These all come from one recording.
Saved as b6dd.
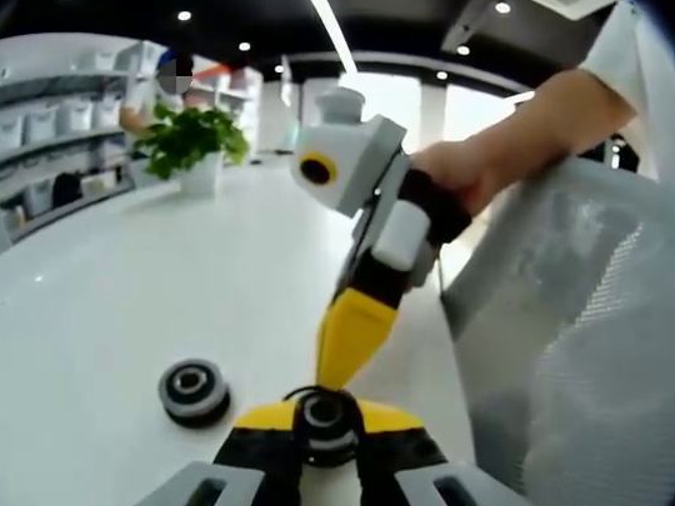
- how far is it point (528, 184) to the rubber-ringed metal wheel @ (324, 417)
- Just about 25.9 cm.
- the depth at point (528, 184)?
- Point (528, 184) sits about 20.3 cm away.
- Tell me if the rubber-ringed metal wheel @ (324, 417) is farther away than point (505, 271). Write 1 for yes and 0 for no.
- 0
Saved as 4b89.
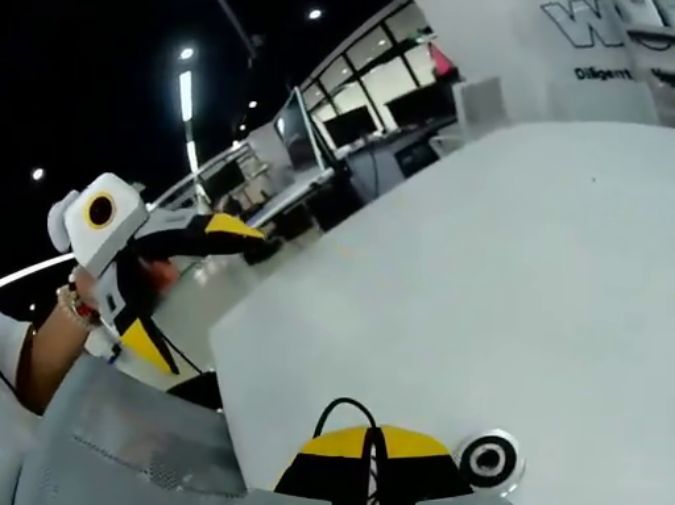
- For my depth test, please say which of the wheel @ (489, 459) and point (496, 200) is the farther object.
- Farther: point (496, 200)
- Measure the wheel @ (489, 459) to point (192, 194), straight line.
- About 589.1 cm.
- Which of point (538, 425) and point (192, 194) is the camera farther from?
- I'd go with point (192, 194).
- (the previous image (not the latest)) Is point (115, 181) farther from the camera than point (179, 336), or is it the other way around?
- Point (115, 181) is further away.
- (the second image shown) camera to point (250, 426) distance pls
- Close to 23.0 cm.
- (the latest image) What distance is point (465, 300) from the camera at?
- Roughly 23.8 cm.
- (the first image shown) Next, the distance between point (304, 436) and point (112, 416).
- My estimate is 12.6 cm.
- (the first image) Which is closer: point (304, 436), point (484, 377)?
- point (304, 436)
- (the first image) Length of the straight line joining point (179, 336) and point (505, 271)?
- It comes to 28.7 cm.
